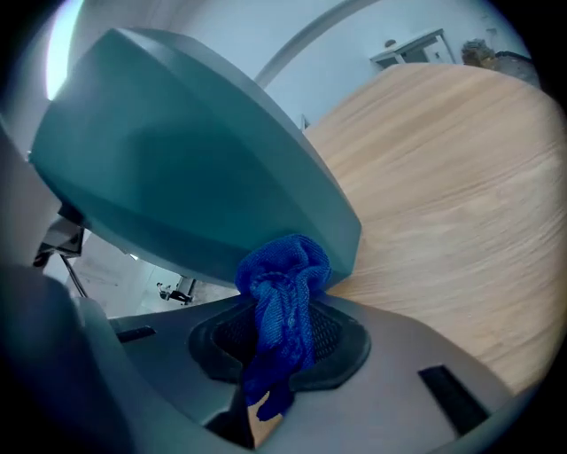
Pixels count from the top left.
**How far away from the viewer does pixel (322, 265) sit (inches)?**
3.8in.

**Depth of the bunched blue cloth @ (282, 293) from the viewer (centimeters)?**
8.0cm.

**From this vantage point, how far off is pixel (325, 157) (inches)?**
13.1in.

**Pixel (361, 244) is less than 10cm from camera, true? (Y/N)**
N.

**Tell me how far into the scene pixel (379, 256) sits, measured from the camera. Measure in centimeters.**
12.5cm.

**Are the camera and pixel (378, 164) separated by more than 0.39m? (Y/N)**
N.

